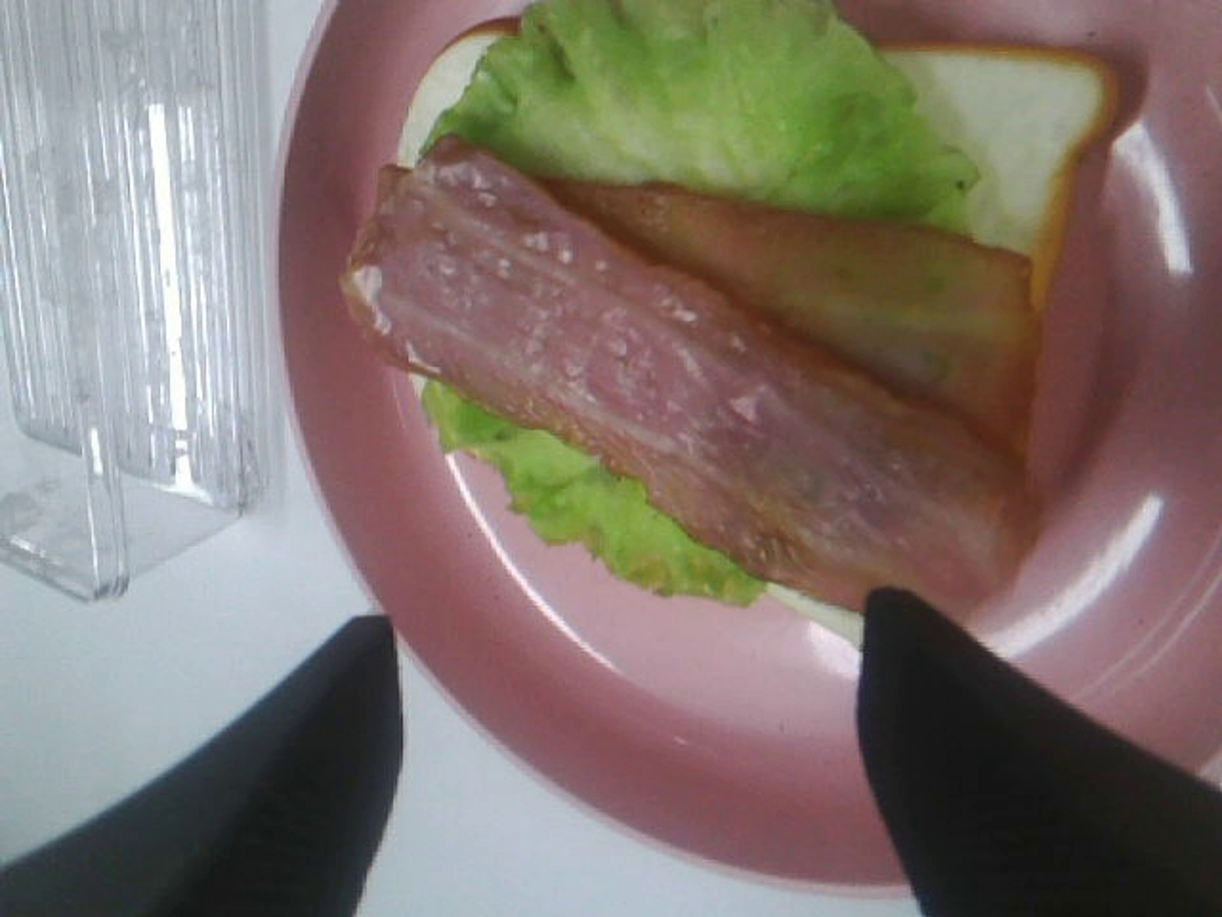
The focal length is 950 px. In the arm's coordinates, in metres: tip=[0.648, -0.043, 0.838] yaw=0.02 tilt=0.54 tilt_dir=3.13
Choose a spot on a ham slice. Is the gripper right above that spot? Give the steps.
Ham slice: at (842, 488)
Going straight down, the gripper lands at: (770, 513)
Error right in the picture ~ 0.012 m
Error up in the picture ~ 0.008 m
Picture right, in the arm's axes = (cos(yaw), sin(yaw)) = (cos(0.02), sin(0.02)) = (1.000, 0.020)
Picture up, in the arm's axes = (-sin(yaw), cos(yaw)) = (-0.020, 1.000)
Move = error right * picture right + error up * picture up = 0.012 * (1.000, 0.020) + 0.008 * (-0.020, 1.000) = (0.012, 0.008) m
New position = tip + move = (0.648, -0.043) + (0.012, 0.008) = (0.660, -0.035) m
Distance to move = sqrt(0.012**2 + 0.008**2) = 0.014 m
Lined up (within 0.02 m)? 0.014 < 0.02, so yes
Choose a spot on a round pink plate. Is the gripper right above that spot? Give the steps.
Round pink plate: at (694, 717)
Going straight down, the gripper lands at: (770, 513)
Error right in the picture ~ -0.022 m
Error up in the picture ~ -0.065 m
Picture right, in the arm's axes = (cos(yaw), sin(yaw)) = (cos(0.02), sin(0.02)) = (1.000, 0.020)
Picture up, in the arm's axes = (-sin(yaw), cos(yaw)) = (-0.020, 1.000)
Move = error right * picture right + error up * picture up = -0.022 * (1.000, 0.020) + (-0.065) * (-0.020, 1.000) = (-0.021, -0.065) m
New position = tip + move = (0.648, -0.043) + (-0.021, -0.065) = (0.627, -0.108) m
Distance to move = sqrt((-0.021)**2 + (-0.065)**2) = 0.068 m
Lined up (within 0.02 m)? 0.068 >= 0.02, so no
